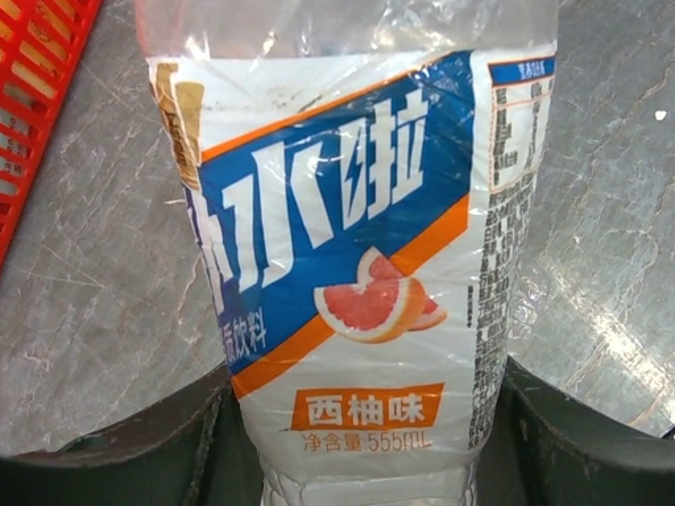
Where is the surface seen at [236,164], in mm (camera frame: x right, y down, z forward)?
(-14, -13, 77)

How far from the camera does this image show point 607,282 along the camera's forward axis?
0.313 m

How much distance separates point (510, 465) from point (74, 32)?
421 millimetres

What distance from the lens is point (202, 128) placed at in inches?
3.02

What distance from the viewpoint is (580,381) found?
12.09 inches

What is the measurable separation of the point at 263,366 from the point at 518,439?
0.048 meters

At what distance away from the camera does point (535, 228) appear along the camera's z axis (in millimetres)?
328

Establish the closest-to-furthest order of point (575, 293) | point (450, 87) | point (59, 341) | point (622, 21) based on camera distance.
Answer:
point (450, 87), point (575, 293), point (622, 21), point (59, 341)

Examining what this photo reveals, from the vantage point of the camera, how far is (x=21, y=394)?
381mm

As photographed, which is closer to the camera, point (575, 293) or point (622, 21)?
point (575, 293)

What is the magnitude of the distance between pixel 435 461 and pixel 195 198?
65 mm

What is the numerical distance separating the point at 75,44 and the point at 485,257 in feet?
1.347

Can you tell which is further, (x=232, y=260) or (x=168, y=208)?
(x=168, y=208)

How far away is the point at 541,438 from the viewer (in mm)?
77

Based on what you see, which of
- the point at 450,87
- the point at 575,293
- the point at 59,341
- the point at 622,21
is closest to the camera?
the point at 450,87

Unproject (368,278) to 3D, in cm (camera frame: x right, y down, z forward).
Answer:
(0.5, 0.4, 7.9)

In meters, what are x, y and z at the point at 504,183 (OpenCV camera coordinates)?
(0.025, -0.010, 0.075)

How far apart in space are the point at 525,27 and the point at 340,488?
8.8 centimetres

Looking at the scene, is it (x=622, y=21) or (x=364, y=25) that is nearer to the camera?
(x=364, y=25)

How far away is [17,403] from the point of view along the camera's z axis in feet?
1.248

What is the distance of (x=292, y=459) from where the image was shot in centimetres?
9.8

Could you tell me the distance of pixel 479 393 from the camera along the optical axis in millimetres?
90

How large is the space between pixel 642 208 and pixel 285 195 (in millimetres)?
315
